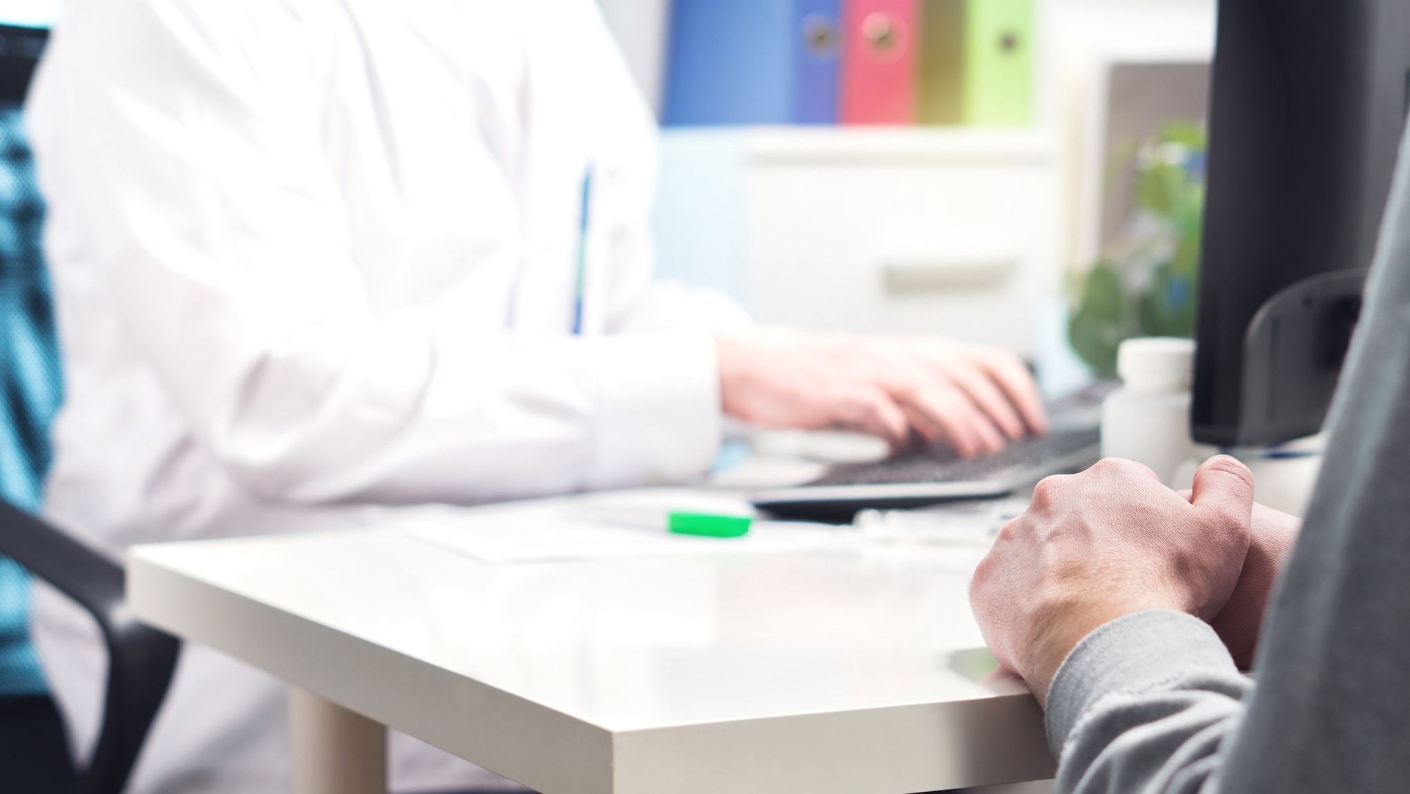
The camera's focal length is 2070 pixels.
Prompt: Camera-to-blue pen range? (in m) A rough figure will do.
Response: Depth: 1.6 meters.

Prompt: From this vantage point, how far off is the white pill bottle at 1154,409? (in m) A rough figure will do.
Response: Close to 1.2 meters.

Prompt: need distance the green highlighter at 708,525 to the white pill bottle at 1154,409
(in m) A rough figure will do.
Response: Around 0.3 meters, point to point.

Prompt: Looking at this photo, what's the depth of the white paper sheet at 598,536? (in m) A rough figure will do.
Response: Somewhere near 1.2 meters.

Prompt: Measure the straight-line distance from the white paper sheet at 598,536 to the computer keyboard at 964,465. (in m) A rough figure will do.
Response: That's roughly 0.3 meters.

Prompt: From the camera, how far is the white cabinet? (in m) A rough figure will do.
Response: Depth: 2.4 meters.

